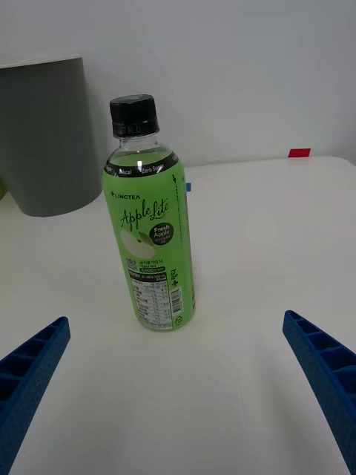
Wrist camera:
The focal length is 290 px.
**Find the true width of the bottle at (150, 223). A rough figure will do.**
58 millimetres

